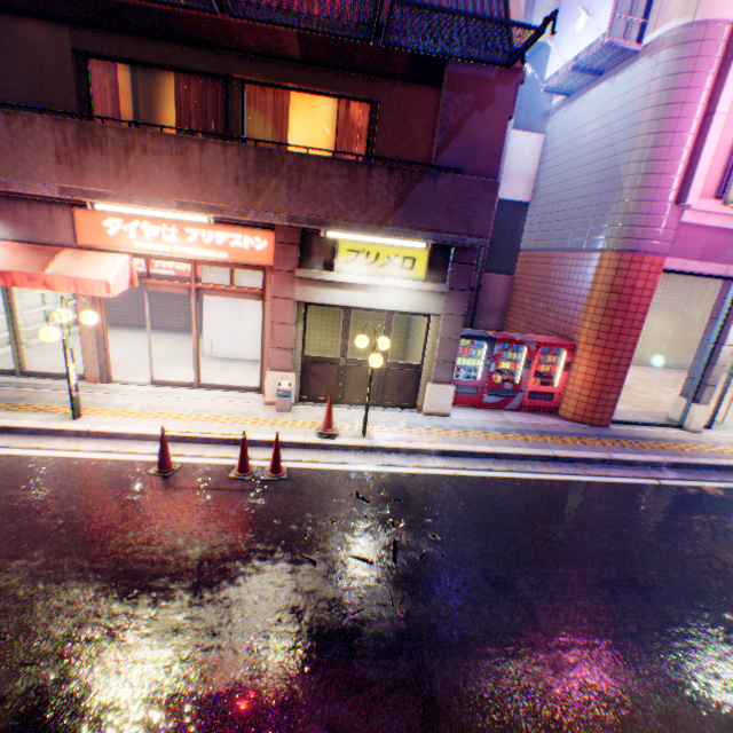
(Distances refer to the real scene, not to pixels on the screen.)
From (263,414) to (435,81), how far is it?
26.1ft

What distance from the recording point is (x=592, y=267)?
9.51m

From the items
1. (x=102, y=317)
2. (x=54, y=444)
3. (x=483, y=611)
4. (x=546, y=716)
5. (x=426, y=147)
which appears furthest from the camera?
(x=102, y=317)

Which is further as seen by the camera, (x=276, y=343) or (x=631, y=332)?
(x=631, y=332)

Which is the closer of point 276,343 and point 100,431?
point 100,431

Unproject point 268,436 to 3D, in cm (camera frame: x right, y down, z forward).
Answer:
(-201, 145, 754)

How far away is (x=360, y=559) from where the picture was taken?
5043 mm

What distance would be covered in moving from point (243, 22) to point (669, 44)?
8.79m

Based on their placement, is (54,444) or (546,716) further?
(54,444)

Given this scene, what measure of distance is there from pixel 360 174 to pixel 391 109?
7.00ft

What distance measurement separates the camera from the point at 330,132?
831 cm

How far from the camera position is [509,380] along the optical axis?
1018 centimetres

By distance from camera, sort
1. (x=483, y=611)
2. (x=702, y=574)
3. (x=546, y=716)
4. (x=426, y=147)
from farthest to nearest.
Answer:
(x=426, y=147) → (x=702, y=574) → (x=483, y=611) → (x=546, y=716)

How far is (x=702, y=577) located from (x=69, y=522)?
916 cm

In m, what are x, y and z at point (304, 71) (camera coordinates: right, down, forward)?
(-1.26, -5.96, 7.40)

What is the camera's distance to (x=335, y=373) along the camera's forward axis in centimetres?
916

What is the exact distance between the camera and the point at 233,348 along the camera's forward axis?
39.4 feet

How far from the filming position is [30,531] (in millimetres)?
4879

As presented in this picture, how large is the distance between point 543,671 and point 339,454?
4.64 metres

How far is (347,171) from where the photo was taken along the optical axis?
6.82m

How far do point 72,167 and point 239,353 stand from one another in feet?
21.3

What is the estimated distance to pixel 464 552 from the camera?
5.38 metres

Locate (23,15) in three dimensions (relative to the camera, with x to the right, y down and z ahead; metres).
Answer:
(-6.31, -6.45, 6.74)
